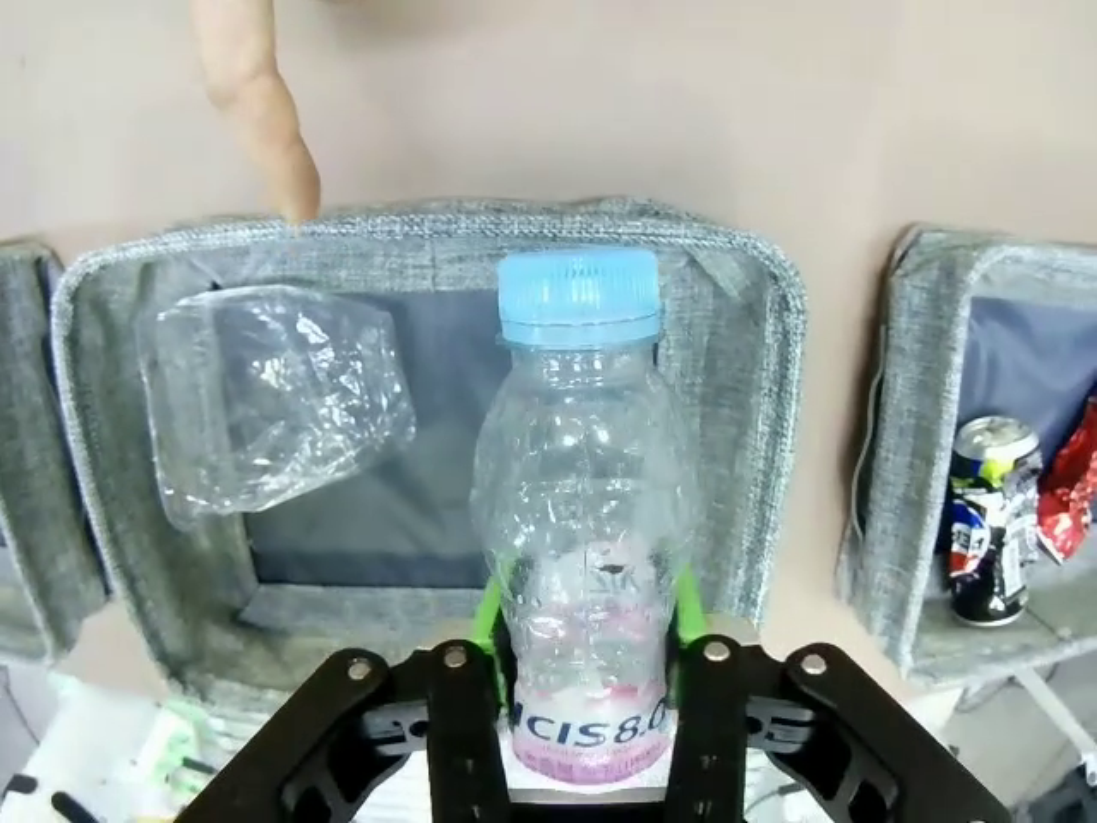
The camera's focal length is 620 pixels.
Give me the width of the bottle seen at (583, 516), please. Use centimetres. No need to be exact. 4 cm.
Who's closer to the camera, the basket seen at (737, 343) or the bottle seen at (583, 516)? The bottle.
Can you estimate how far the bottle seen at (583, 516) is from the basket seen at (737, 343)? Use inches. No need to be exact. 7 in.
